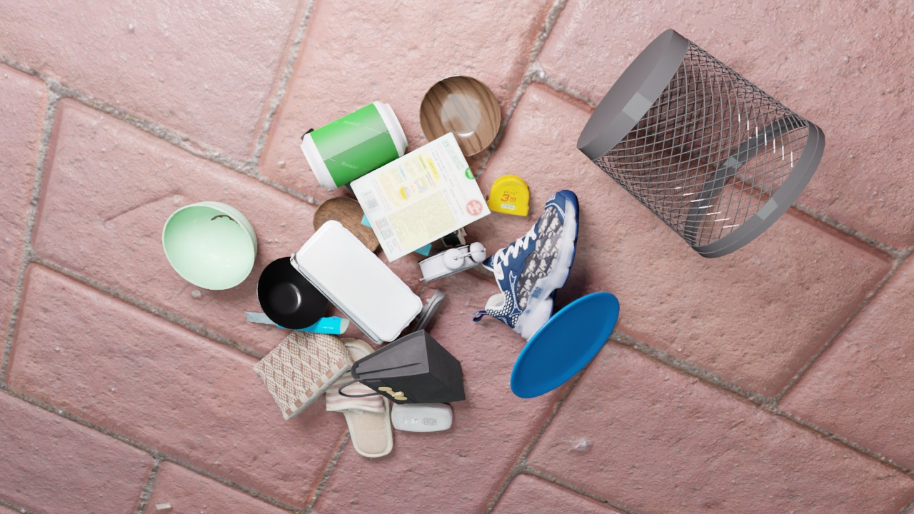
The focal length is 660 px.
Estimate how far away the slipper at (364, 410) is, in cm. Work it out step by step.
Edge pixels: (351, 338), (365, 457)
Physical span across the view ≈ 22.1 cm
Apparent span = √((365 - 351)² + (457 - 338)²) = 120 px
Depth = focal length · physical span / apparent span = 660 · 22.1 / 120 = 121.6 cm
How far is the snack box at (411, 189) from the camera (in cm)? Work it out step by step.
Edge pixels: (369, 223), (471, 172)
Physical span across the view ≈ 16.8 cm
Apparent span = √((471 - 369)² + (223 - 172)²) = 114 px
Depth = focal length · physical span / apparent span = 660 · 16.8 / 114 = 97.3 cm
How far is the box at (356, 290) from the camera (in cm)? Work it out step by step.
Edge pixels: (310, 237), (406, 327)
Physical span across the view ≈ 21.5 cm
Apparent span = √((406 - 310)² + (327 - 237)²) = 132 px
Depth = focal length · physical span / apparent span = 660 · 21.5 / 132 = 107.5 cm
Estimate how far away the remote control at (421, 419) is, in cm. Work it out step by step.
Edge pixels: (391, 418), (453, 417)
Physical span across the view ≈ 11.5 cm
Apparent span = √((453 - 391)² + (418 - 417)²) = 62 px
Depth = focal length · physical span / apparent span = 660 · 11.5 / 62 = 122.4 cm
